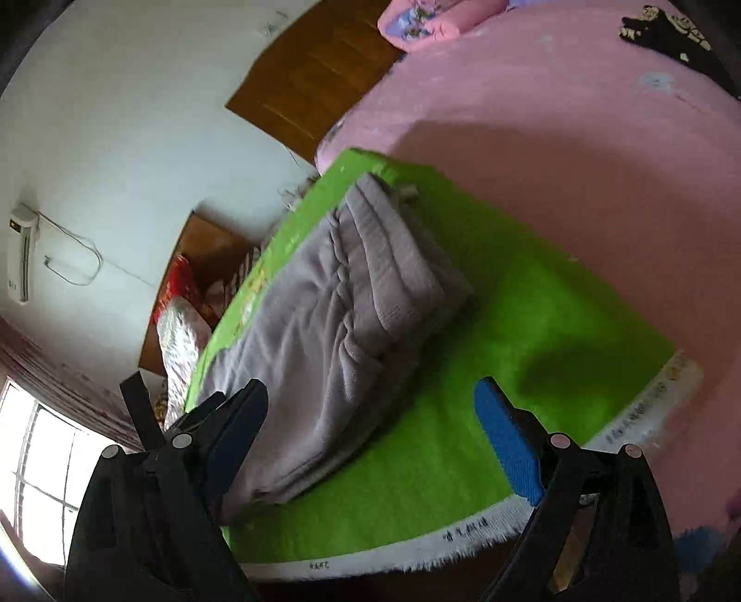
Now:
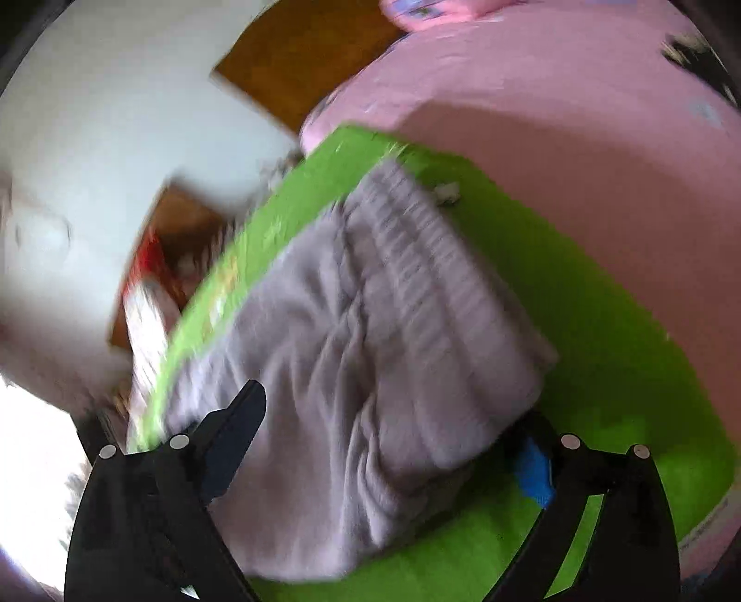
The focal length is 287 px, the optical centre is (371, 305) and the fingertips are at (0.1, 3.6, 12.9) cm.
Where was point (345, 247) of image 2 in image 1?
[336, 235]
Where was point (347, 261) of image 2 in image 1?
[337, 244]
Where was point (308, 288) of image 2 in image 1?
[312, 265]
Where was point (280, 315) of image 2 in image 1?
[294, 289]
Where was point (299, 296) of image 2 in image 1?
[306, 273]
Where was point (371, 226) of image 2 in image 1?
[354, 220]
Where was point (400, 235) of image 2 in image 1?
[372, 222]
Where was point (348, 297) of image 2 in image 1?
[338, 261]
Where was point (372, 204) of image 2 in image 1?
[355, 205]
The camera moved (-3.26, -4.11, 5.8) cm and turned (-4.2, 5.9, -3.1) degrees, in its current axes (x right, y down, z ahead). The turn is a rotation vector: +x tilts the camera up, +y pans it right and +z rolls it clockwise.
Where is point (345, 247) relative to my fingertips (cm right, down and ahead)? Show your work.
In image 1: (336, 235)
Lens distortion: small
Corrected for the turn = (336, 235) rotated by (4.2, -5.9, 3.1) degrees = (309, 208)
Shift in y = 208 − 247 = -39 px
Pixels from centre = 208 − 305 = -97 px
Depth = (focal length × move down − pixels from centre × move ahead) ÷ shift = (287 × (-4.11) − (-97) × 5.8) ÷ (-39) = (-1179.57 − (-562.6)) ÷ (-39) = -616.97 ÷ (-39) = 15.8 cm
Right of the camera = (x − centre x) × depth ÷ focal length = (345 − 371) × 15.8 ÷ 287 = -1.4 cm
Down from the camera = (y − centre y) × depth ÷ focal length = (247 − 305) × 15.8 ÷ 287 = -3.2 cm
Offset = (right, down, depth) − fingertips = (-1.4, -3.2, 15.8) − (0.1, 3.6, 12.9) = (-1.5, -6.8, 2.9) cm
Between the fingers? no
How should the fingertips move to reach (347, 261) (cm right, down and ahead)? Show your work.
In image 1: (337, 244)
Lens distortion: small
Corrected for the turn = (337, 244) rotated by (4.2, -5.9, 3.1) degrees = (310, 218)
Shift in y = 218 − 261 = -43 px
Pixels from centre = 218 − 305 = -87 px
Depth = (focal length × move down − pixels from centre × move ahead) ÷ shift = (287 × (-4.11) − (-87) × 5.8) ÷ (-43) = (-1179.57 − (-504.6)) ÷ (-43) = -674.97 ÷ (-43) = 15.7 cm
Right of the camera = (x − centre x) × depth ÷ focal length = (347 − 371) × 15.7 ÷ 287 = -1.3 cm
Down from the camera = (y − centre y) × depth ÷ focal length = (261 − 305) × 15.7 ÷ 287 = -2.4 cm
Offset = (right, down, depth) − fingertips = (-1.3, -2.4, 15.7) − (0.1, 3.6, 12.9) = (-1.4, -6.0, 2.8) cm
Between the fingers? no
